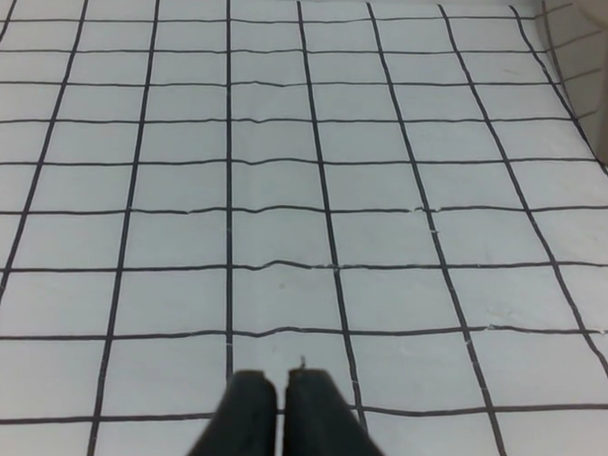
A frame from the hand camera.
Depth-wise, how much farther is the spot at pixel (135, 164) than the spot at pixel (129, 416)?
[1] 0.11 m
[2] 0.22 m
1

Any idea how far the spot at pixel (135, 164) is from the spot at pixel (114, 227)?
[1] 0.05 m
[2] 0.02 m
1

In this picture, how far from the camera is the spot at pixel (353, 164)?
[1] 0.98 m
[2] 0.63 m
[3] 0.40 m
3

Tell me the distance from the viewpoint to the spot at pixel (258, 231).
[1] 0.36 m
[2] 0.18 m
1

